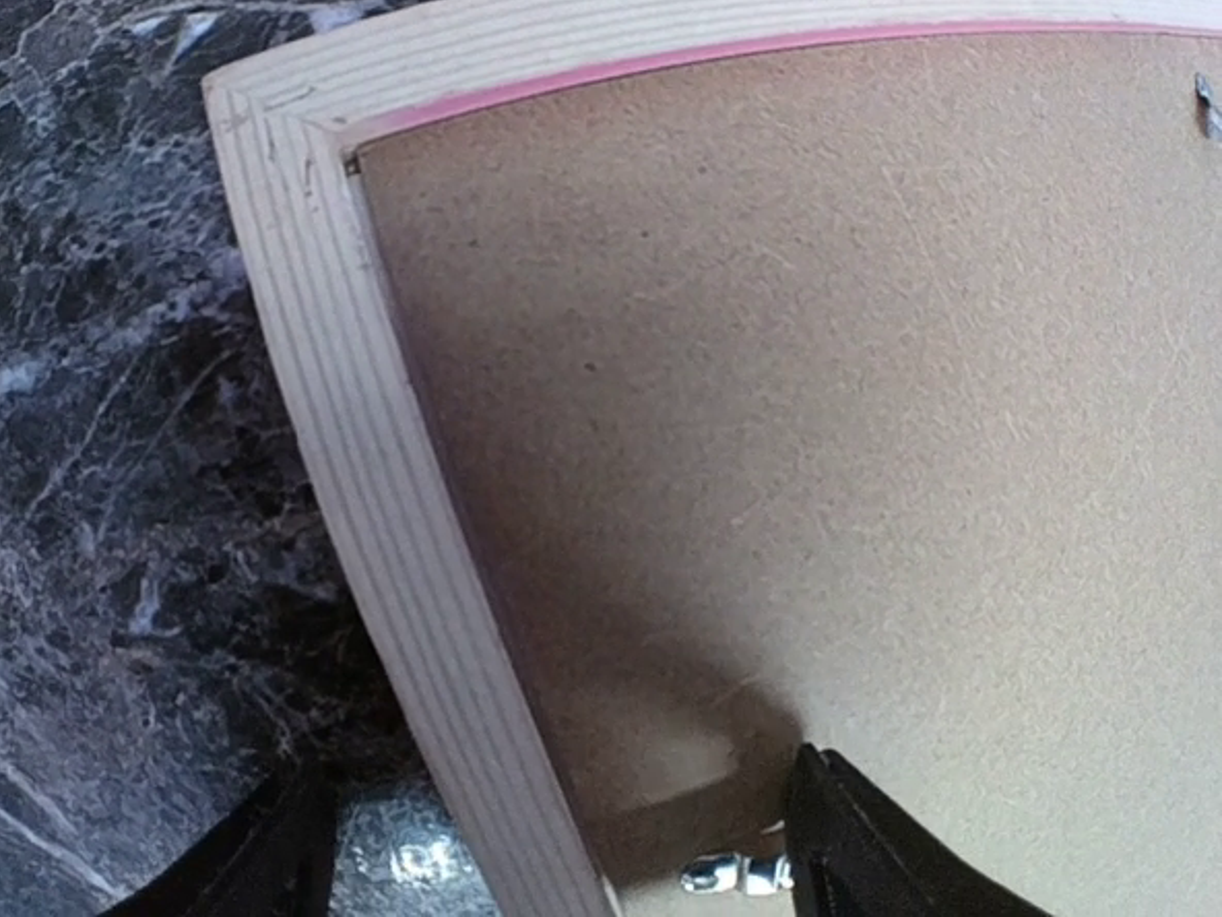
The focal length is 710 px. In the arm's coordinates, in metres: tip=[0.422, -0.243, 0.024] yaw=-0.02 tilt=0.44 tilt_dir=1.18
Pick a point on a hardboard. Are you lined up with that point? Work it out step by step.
Hardboard: at (816, 354)
Where the gripper would land: (560, 799)
Gap right in the image ≈ 0.038 m
Gap up in the image ≈ 0.064 m
Image right, in the arm's axes = (cos(yaw), sin(yaw)) = (cos(-0.02), sin(-0.02)) = (1.000, -0.020)
Image up, in the arm's axes = (-sin(yaw), cos(yaw)) = (0.020, 1.000)
Move = gap right × image right + gap up × image up = 0.038 × (1.000, -0.020) + 0.064 × (0.020, 1.000) = (0.039, 0.063) m
New position = tip + move = (0.422, -0.243) + (0.039, 0.063) = (0.461, -0.180) m
Length of the move = √(0.039² + 0.063²) = 0.074 m
Lined up (within 0.02 m)? 0.074 ≥ 0.02, so no
